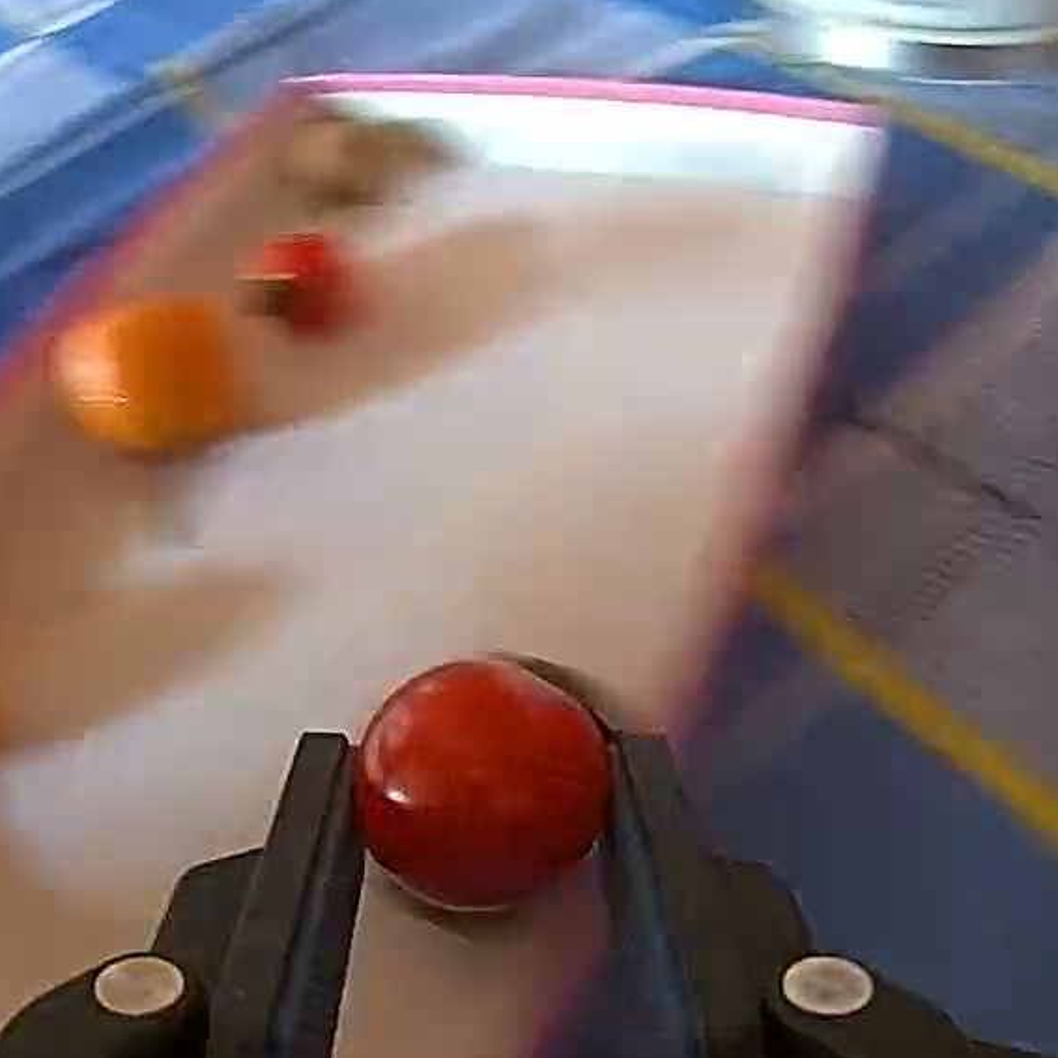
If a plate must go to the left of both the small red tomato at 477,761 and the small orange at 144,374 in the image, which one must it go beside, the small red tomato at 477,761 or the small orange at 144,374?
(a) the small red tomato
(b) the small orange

b

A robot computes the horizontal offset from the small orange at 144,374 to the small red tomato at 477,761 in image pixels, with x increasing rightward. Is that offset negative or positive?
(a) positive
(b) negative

a

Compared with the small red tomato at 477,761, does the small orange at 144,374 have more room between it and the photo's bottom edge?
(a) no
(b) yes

b

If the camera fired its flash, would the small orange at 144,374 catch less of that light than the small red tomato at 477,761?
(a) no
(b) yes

b

